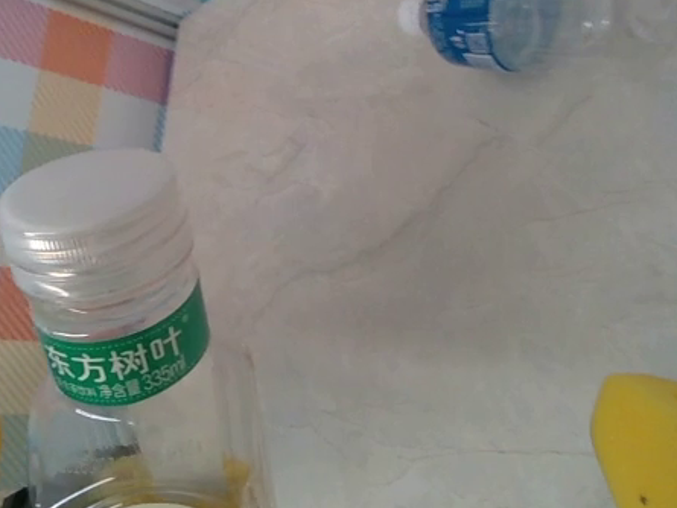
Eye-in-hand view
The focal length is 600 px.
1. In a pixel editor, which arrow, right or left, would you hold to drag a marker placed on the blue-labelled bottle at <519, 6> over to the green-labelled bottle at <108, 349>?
left
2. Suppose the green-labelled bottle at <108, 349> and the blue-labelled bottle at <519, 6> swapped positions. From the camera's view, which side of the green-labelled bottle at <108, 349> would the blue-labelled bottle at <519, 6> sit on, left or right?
left
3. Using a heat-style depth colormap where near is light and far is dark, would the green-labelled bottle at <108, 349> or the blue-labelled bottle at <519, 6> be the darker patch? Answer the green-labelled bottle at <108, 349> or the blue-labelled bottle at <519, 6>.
the blue-labelled bottle
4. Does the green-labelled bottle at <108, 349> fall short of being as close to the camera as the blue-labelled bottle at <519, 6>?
no
